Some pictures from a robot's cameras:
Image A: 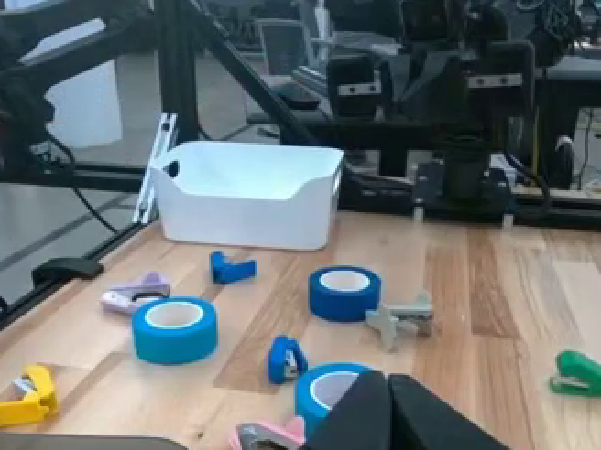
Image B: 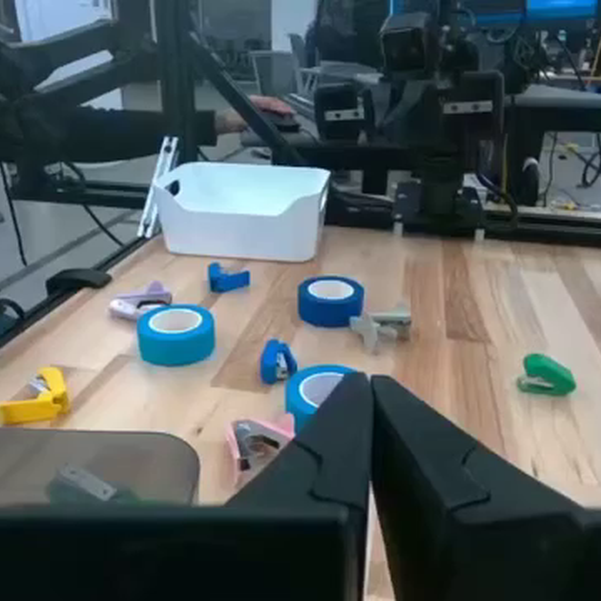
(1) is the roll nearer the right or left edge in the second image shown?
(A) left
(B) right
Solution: (A)
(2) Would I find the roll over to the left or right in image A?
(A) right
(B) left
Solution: (B)
